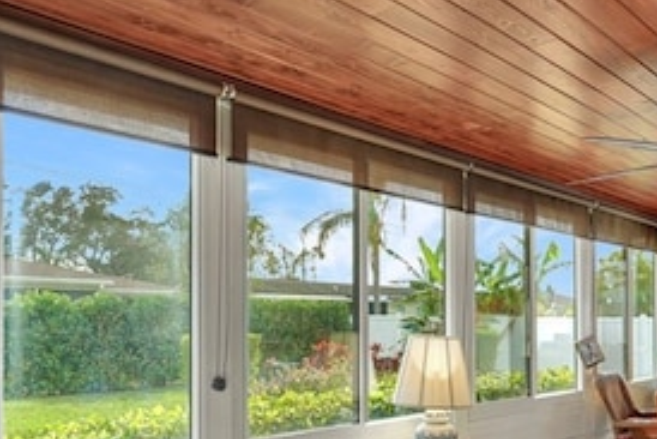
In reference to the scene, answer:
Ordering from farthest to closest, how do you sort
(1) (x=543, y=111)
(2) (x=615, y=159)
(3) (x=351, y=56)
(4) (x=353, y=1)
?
(2) (x=615, y=159) > (1) (x=543, y=111) > (3) (x=351, y=56) > (4) (x=353, y=1)

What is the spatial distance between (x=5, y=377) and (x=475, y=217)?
8.88ft

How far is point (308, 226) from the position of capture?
126 inches

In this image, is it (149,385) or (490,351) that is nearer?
(149,385)

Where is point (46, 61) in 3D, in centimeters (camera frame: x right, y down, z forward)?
(-93, -51, 237)

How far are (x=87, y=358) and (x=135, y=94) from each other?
1.00 metres

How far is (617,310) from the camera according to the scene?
535 cm

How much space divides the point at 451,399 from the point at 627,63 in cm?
163

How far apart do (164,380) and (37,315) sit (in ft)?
1.77

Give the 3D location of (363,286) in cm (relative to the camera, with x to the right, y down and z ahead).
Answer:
(20, 37, 337)

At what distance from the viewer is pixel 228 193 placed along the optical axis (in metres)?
2.83

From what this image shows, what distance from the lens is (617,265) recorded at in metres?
5.40

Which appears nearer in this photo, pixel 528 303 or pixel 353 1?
pixel 353 1

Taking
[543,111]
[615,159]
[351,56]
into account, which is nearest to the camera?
[351,56]

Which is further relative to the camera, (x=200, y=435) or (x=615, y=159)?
(x=615, y=159)

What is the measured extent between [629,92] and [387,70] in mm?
1058

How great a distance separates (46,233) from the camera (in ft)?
8.00

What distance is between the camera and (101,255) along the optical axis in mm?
2553

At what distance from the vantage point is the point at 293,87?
114 inches

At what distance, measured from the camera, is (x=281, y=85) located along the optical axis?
9.41ft

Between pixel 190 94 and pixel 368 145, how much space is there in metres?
0.97

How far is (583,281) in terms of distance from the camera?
488 centimetres

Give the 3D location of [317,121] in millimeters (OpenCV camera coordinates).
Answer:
(-33, -437, 3110)
